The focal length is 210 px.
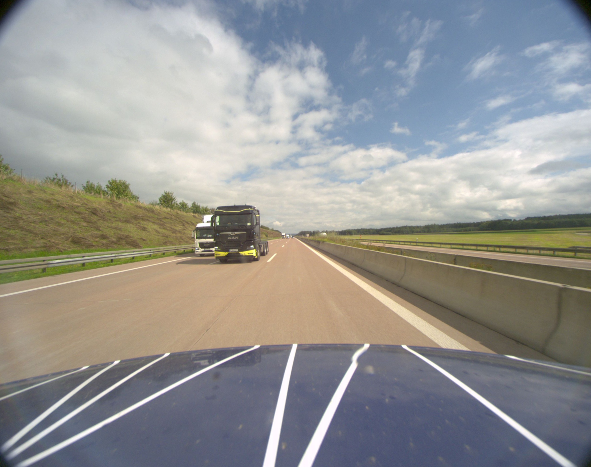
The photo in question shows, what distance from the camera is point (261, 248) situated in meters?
16.1

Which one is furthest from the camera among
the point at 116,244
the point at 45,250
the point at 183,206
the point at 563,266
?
the point at 183,206

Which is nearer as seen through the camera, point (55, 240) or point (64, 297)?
point (64, 297)

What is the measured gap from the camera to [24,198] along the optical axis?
62.2 ft

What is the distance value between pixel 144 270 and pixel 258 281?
27.8 ft

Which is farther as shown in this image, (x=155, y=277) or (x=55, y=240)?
(x=55, y=240)

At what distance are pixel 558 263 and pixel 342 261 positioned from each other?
1258cm

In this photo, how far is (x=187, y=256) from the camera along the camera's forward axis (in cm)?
2058

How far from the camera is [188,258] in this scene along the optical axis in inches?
723

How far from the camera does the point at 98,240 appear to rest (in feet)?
64.4

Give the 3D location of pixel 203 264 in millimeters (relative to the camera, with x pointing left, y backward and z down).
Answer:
(6037, -13818, 2030)

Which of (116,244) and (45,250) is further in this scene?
(116,244)

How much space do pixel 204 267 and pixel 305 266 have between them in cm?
585

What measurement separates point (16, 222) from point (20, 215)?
138 cm

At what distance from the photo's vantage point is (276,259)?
1501cm

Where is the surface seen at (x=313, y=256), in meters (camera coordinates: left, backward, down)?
(-1.40, -16.44, 1.78)

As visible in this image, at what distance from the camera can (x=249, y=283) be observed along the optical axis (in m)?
7.64

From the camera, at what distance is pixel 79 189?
26.9m

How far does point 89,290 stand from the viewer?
742 cm

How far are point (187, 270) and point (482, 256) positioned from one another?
21.4m

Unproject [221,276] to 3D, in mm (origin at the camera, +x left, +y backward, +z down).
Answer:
(3271, -9321, 1883)

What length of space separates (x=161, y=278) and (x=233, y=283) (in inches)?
157

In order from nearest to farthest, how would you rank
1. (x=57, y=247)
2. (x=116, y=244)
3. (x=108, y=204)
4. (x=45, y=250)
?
(x=45, y=250) < (x=57, y=247) < (x=116, y=244) < (x=108, y=204)
